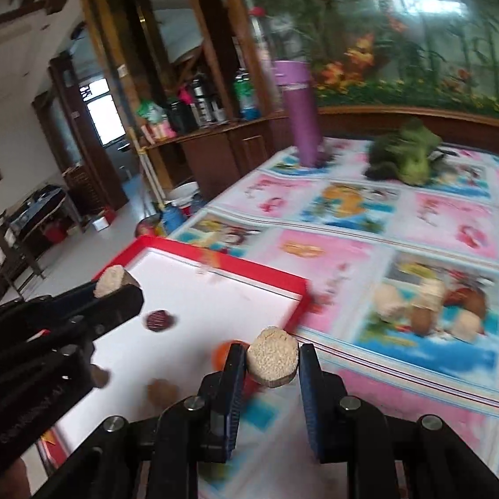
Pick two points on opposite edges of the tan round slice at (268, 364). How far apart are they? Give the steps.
Physical span ≈ 2.5 cm
Edge pixels: (257, 381), (290, 335)
Apparent span = √((290 - 257)² + (381 - 335)²) = 57 px
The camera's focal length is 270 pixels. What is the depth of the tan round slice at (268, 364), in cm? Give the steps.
Distance = focal length · physical span / apparent span = 270 · 2.5 / 57 = 11.8 cm
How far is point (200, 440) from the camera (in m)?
0.07
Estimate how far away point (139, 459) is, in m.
0.06
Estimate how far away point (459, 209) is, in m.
0.30
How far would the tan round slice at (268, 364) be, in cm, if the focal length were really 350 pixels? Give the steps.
Distance = focal length · physical span / apparent span = 350 · 2.5 / 57 = 15.4 cm
